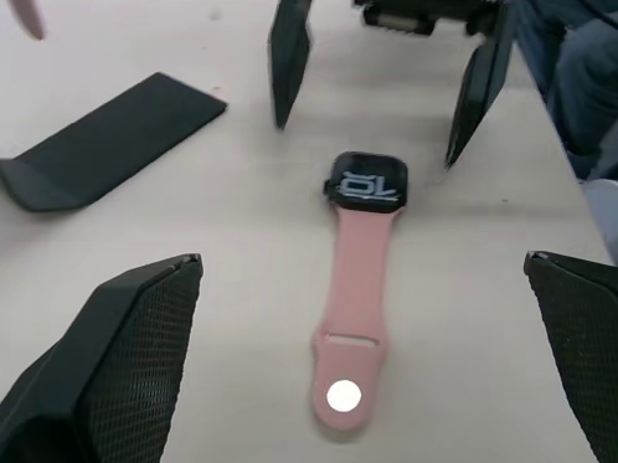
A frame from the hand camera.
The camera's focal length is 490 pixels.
camera proximity pixel (x=364, y=241) vs pixel (x=345, y=137): Pixel (x=364, y=241)
pixel (x=129, y=197) distance from viewpoint: 9.3 in
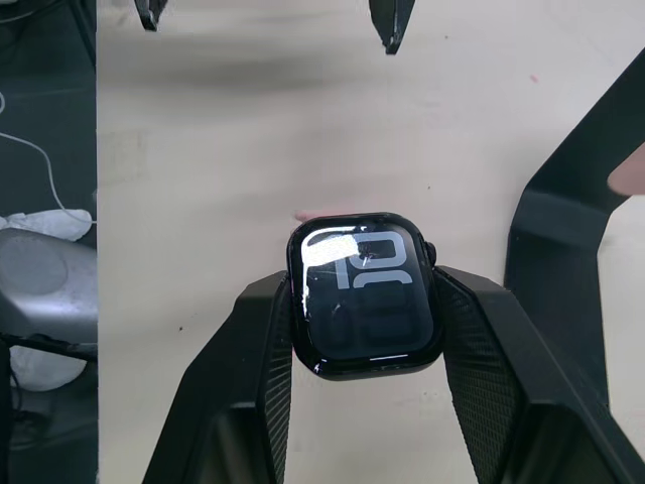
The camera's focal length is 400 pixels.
camera proximity pixel (x=526, y=190) vs pixel (x=409, y=347): Pixel (x=409, y=347)
pixel (x=305, y=197) distance from viewpoint: 9.2 in
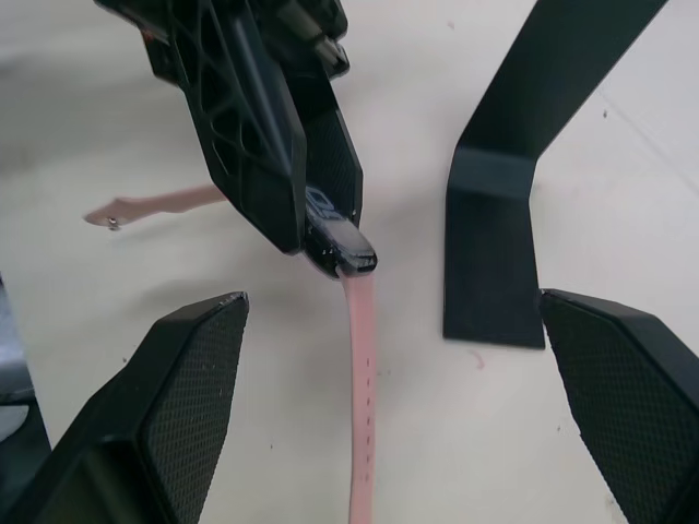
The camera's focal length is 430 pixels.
camera proximity pixel (x=466, y=283) vs pixel (x=196, y=459): Pixel (x=196, y=459)
pixel (x=255, y=138) distance from viewpoint: 3.9 in
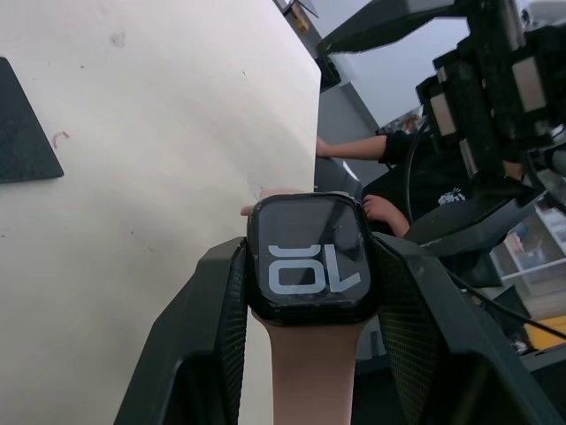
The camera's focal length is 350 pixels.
camera proximity pixel (x=346, y=387) vs pixel (x=133, y=48): Pixel (x=346, y=387)
pixel (x=261, y=136) distance from viewpoint: 10.5 in
